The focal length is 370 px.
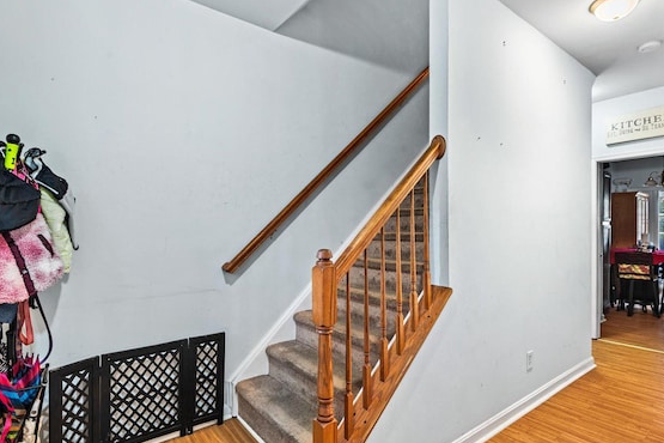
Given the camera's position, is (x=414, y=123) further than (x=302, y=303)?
Yes

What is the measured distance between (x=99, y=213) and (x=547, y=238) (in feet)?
9.75

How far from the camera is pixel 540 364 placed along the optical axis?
265 cm

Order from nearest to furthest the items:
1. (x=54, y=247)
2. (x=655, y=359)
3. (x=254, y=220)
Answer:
(x=54, y=247), (x=254, y=220), (x=655, y=359)

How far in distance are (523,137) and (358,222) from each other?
1404 millimetres

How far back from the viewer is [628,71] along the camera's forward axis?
3376mm

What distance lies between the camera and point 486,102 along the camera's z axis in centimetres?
222

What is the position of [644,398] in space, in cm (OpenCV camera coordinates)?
(224, 127, 265)

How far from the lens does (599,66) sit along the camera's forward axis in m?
3.26

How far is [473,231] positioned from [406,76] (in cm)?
202

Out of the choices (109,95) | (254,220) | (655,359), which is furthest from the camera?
(655,359)

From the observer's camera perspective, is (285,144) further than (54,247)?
Yes

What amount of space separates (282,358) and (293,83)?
1.96 m

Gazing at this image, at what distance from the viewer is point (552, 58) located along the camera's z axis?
281 centimetres

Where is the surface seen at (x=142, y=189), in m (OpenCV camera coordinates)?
(-1.10, -0.18, 2.11)

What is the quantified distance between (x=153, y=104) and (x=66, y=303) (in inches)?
46.6

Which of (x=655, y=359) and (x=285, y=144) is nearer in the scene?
(x=285, y=144)

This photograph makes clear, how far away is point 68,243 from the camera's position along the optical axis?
5.76 feet

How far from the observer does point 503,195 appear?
2332mm

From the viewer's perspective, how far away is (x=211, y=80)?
7.72 feet

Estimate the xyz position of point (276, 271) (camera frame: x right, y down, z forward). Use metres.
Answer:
(-0.40, 0.36, 2.65)

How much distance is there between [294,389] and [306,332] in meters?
0.41

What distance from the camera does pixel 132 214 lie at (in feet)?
6.81
